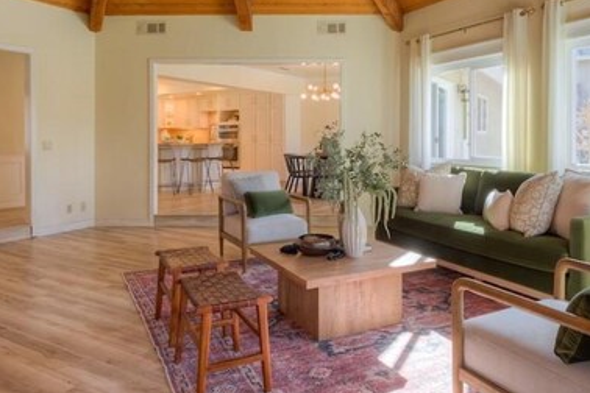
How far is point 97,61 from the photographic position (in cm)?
647

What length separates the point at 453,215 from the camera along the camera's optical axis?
445 centimetres

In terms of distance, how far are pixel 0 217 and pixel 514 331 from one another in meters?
6.95

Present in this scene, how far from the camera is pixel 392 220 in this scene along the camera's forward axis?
15.8 feet

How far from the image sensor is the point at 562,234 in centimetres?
350

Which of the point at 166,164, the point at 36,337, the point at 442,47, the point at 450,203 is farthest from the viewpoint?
the point at 166,164

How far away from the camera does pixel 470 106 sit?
580 centimetres

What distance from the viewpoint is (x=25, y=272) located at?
4.53 meters

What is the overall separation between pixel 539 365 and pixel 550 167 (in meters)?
3.33

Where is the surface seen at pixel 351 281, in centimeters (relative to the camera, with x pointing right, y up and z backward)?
(35, -51, -294)

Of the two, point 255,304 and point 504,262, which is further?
point 504,262

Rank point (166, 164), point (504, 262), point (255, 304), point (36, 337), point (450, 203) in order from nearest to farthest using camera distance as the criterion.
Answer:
point (255, 304) → point (36, 337) → point (504, 262) → point (450, 203) → point (166, 164)

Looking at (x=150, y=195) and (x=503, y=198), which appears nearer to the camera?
(x=503, y=198)

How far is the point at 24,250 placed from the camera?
5352mm

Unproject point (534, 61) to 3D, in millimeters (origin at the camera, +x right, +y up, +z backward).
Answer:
(2403, 1358, -4576)

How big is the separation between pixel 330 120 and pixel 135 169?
607 cm

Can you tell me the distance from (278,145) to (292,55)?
17.4 feet

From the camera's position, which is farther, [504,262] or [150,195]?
[150,195]

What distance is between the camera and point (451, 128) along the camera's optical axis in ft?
21.1

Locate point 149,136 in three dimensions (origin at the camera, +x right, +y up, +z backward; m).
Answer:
(-1.99, 0.85, -6.53)

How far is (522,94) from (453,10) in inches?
60.6

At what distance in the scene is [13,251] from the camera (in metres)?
5.28

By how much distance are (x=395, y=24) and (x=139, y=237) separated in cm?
435
